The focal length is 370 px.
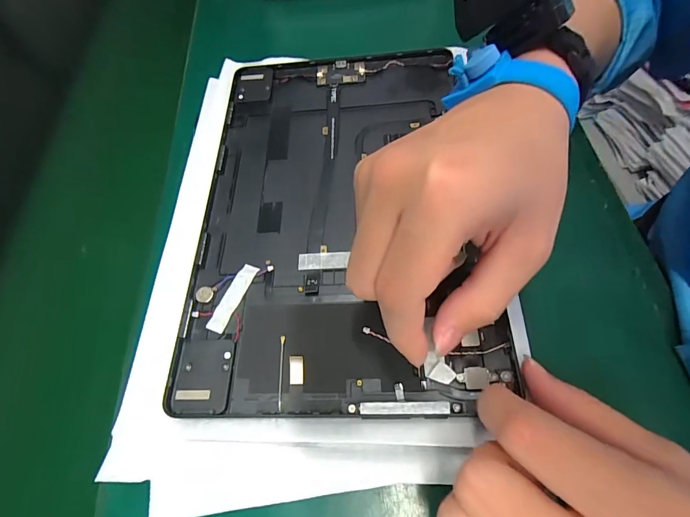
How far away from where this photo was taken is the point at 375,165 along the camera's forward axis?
0.484 feet

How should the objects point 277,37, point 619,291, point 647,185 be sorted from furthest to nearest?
point 647,185, point 277,37, point 619,291

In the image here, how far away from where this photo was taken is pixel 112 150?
132.0 centimetres

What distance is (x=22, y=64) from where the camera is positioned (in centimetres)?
105.4

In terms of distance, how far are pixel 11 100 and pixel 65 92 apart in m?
0.148

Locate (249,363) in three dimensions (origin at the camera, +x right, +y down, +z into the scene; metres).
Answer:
(-0.048, 0.053, 0.188)

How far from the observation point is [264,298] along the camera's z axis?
0.670ft

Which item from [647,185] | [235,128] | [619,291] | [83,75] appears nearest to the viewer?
[619,291]

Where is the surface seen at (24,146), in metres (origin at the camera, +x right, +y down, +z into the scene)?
(-1.055, -0.369, 1.229)

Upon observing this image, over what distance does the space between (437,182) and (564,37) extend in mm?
118

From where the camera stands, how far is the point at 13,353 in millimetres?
1237

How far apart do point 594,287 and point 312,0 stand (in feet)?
1.321

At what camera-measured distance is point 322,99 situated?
0.899ft

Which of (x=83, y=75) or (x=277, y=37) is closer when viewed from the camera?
(x=277, y=37)

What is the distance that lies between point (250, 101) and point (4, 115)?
134.9 cm

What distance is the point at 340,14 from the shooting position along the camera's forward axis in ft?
1.388

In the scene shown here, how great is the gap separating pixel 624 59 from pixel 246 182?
0.276 meters

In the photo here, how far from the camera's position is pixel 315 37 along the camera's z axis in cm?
44.5

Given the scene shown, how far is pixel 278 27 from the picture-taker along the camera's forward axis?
17.18 inches

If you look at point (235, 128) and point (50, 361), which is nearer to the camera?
point (235, 128)

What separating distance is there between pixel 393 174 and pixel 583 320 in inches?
7.00

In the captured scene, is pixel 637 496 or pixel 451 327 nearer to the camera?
pixel 637 496

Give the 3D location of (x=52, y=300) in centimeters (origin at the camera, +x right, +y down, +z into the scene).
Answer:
(-104.8, 14.9, 133.9)
